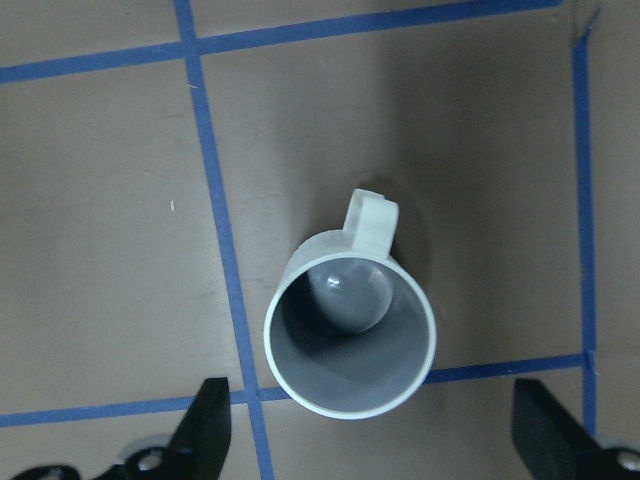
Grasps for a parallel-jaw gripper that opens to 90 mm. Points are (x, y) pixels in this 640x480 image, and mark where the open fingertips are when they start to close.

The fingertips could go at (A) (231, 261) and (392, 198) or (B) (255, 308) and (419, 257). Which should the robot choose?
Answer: B

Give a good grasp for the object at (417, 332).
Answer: [[259, 310], [427, 277]]

